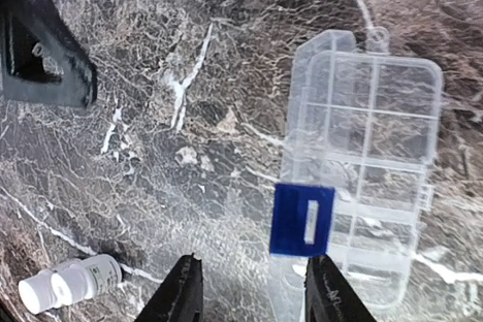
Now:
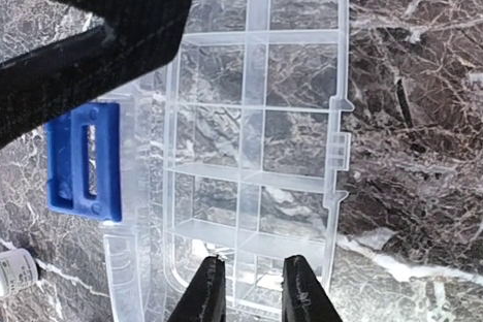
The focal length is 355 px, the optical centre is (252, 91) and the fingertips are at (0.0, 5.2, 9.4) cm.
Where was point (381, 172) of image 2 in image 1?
[444, 209]
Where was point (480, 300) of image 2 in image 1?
out of view
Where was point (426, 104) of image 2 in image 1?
[479, 165]
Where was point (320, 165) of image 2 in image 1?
[402, 202]
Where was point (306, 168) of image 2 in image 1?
[392, 203]
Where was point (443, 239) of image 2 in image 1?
[479, 255]
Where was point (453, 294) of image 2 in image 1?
[482, 293]
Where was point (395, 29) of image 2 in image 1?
[466, 111]
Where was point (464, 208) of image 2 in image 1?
out of view
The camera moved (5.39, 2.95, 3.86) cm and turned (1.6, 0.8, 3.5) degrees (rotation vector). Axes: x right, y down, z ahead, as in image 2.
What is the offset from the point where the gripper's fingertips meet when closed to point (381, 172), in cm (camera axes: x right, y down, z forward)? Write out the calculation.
Same point in image 1: (444, 209)
Lens distortion: too large to triangulate
Estimated depth ≈ 11.6 cm
Right of the camera ≈ 4.5 cm
Down from the camera ≈ 2.8 cm
From the fingertips = (right, down, depth) - fingertips = (4.5, 2.8, 11.6) - (0.0, 5.2, 9.4) = (4.5, -2.4, 2.2) cm
Would the fingertips close on that exact spot? no
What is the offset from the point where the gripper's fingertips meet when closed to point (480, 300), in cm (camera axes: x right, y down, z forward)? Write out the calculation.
Same point in image 1: out of view, so can't triangulate
Estimated depth ≈ 9.6 cm
Right of the camera ≈ 8.5 cm
Down from the camera ≈ 7.8 cm
From the fingertips = (right, down, depth) - fingertips = (8.5, 7.8, 9.6) - (0.0, 5.2, 9.4) = (8.5, 2.6, 0.2) cm
Would the fingertips close on that exact spot? no
